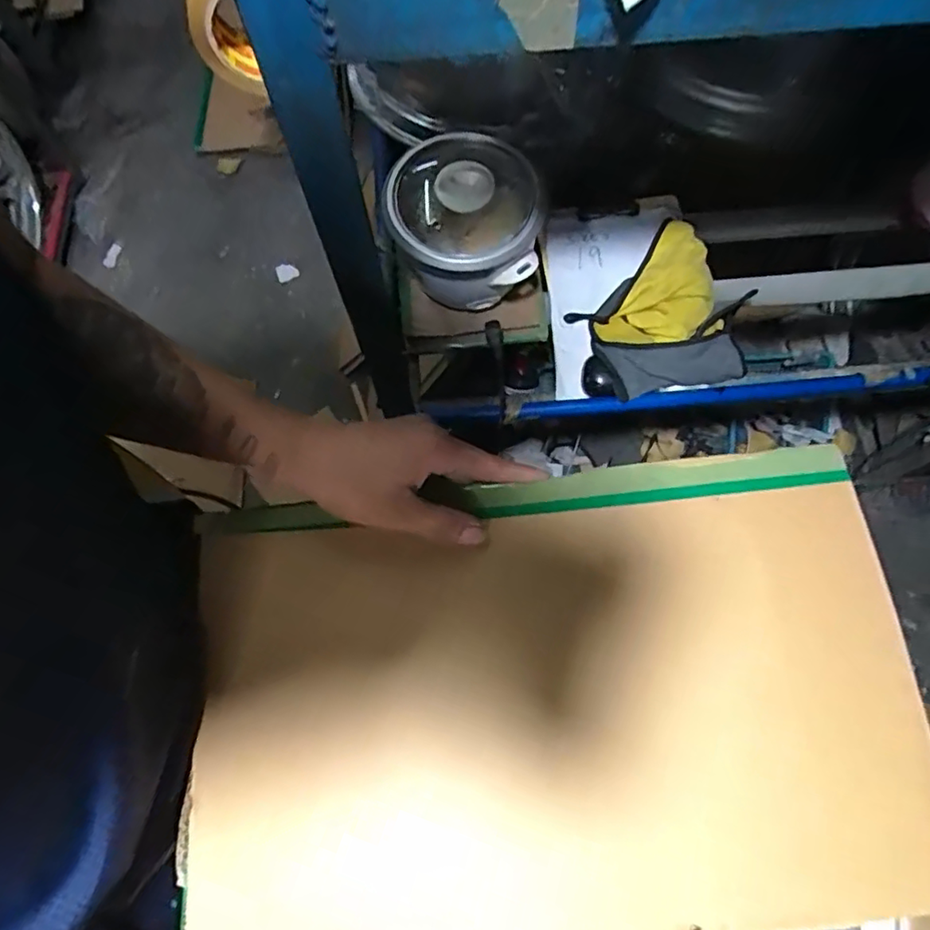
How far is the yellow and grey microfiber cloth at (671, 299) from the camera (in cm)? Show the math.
Edge pixels: (631, 399), (749, 291)
Actual size ≈ 22.6 cm
Size in pixels = √((749 - 631)² + (399 - 291)²) = 160 px
Focal length ≈ 580 px
Depth = focal length · actual size / size in pixels = 580 · 22.6 / 160 = 81.9 cm
